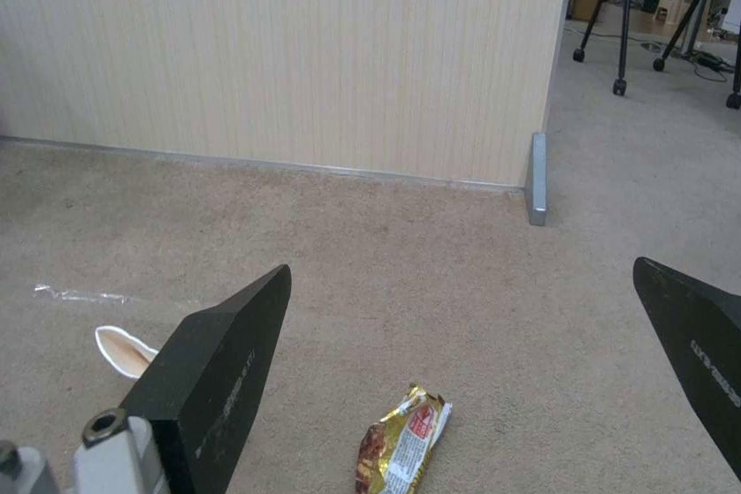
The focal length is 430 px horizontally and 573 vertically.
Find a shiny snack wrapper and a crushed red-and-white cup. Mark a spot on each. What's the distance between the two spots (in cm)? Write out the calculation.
Shiny snack wrapper: pixel (394, 472), depth ≈ 46.7 cm
Crushed red-and-white cup: pixel (124, 352), depth ≈ 46.8 cm
Difference across the image ≈ 31.1 cm
Depth difference = 46.8 - 46.7 = 0.1 cm
Distance = √(difference across the image² + depth difference²) = √(31.1² + 0.1²) = 31.1 cm
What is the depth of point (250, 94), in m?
0.962
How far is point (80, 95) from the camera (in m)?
0.957
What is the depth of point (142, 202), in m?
0.851
